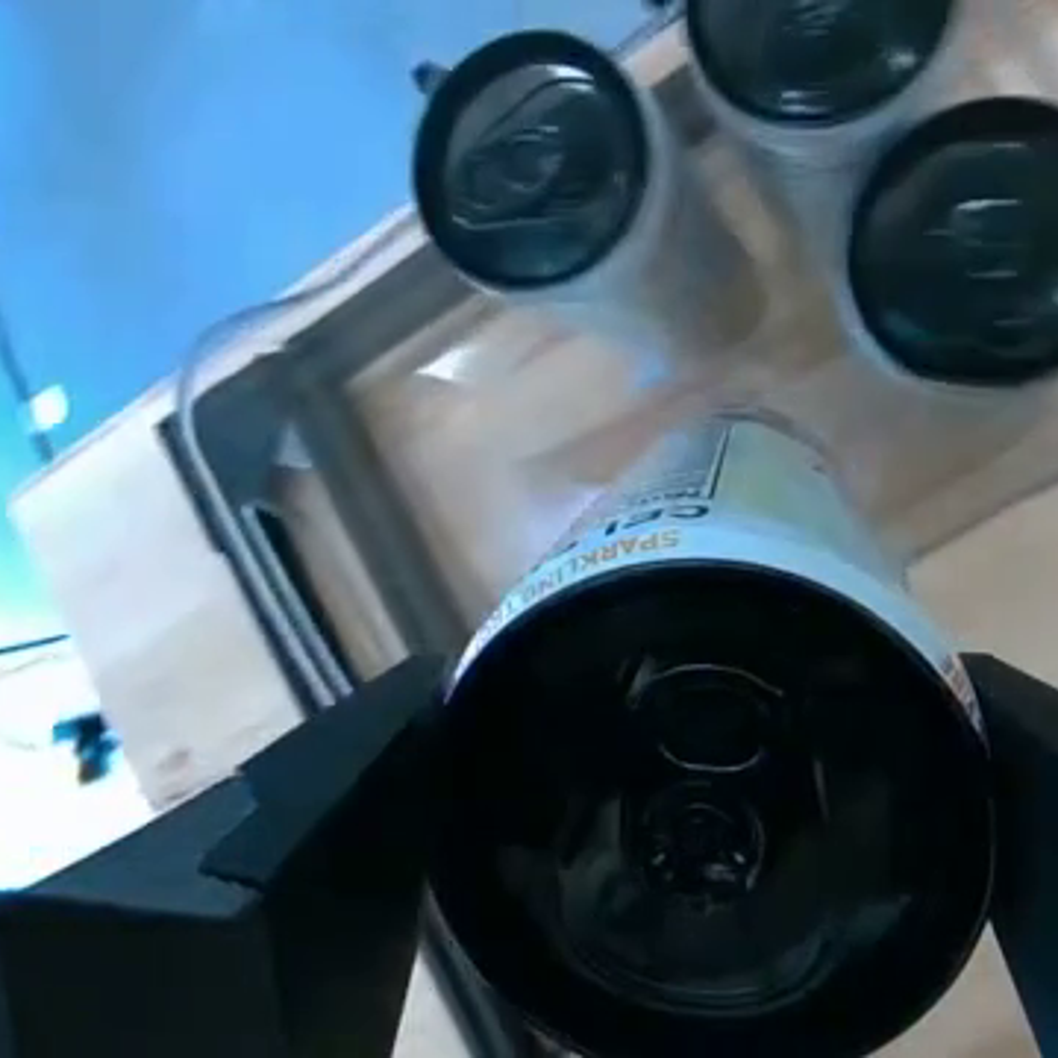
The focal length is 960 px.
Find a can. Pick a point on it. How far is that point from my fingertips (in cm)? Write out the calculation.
Where the fingertips would meet: pixel (712, 703), depth ≈ 11.0 cm
Can: pixel (712, 871), depth ≈ 8.6 cm
Forward = object depth - fingertip depth = 8.6 - 11.0 = -2.4 cm
Right of the fingertips ≈ -0.2 cm
Down from the fingertips ≈ 1.1 cm
Straight-line distance = √(forward² + right² + down²) = √((-2.4)² + (-0.2)² + 1.1²) = 2.6 cm
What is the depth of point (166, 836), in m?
0.064
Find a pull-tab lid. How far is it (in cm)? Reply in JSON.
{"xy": [530, 142], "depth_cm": 20.6}
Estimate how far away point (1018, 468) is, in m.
0.330
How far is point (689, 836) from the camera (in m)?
0.086
